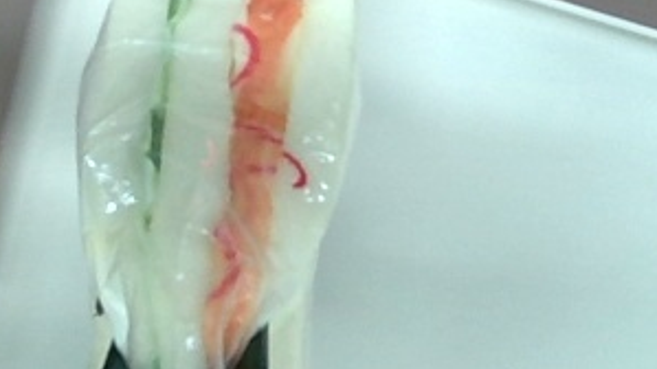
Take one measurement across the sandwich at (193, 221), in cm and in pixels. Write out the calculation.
Real size ≈ 4.2 cm
Opposite edges: (82, 221), (328, 221)
Apparent size = 328 - 82 = 246 px
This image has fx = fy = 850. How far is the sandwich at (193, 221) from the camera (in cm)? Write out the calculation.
Depth = focal length × real size / apparent size = 850 × 4.2 / 246 = 14.5 cm
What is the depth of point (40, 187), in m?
0.32
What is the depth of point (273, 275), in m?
0.14
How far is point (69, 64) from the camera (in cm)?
31.1
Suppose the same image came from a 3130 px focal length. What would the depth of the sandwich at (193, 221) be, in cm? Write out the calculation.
Depth = focal length × real size / apparent size = 3130 × 4.2 / 246 = 53.4 cm
